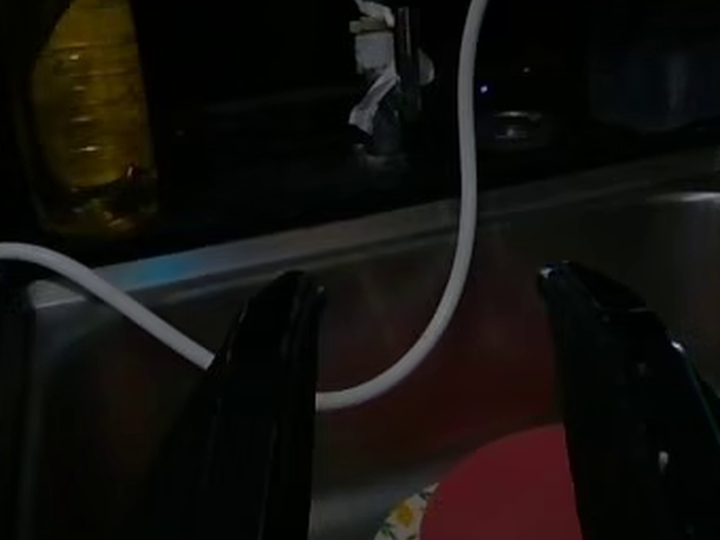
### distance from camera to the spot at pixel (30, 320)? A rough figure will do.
0.50 m

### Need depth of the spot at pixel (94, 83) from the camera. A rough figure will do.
0.52 m

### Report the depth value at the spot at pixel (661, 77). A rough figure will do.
0.62 m

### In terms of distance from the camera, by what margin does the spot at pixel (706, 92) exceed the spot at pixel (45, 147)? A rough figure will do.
0.10 m

